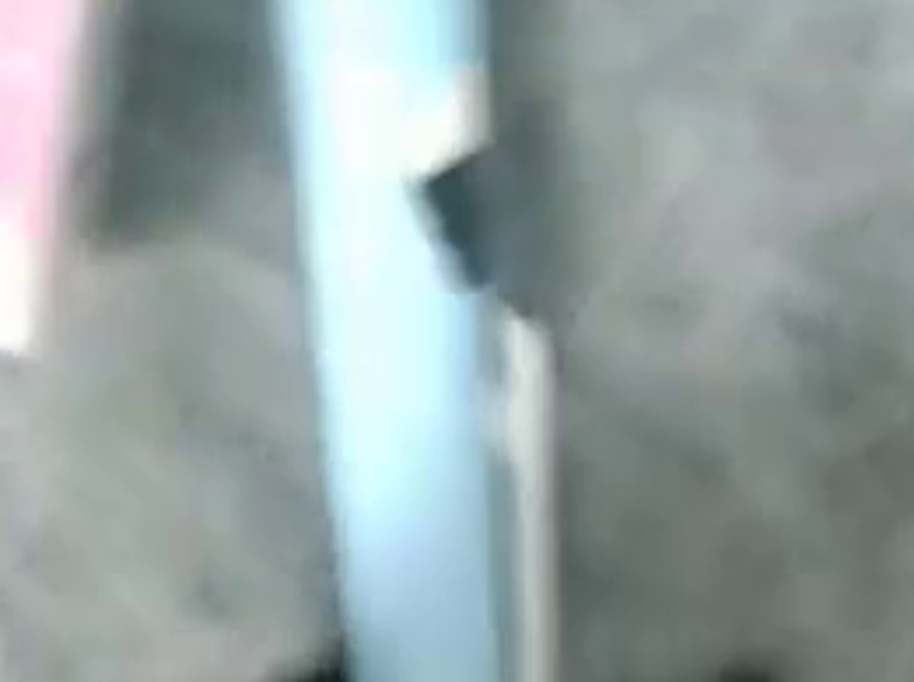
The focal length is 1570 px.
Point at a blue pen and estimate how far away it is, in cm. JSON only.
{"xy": [379, 148], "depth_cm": 9.6}
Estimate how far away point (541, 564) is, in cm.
11.3
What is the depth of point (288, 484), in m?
0.112
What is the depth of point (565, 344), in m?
0.107
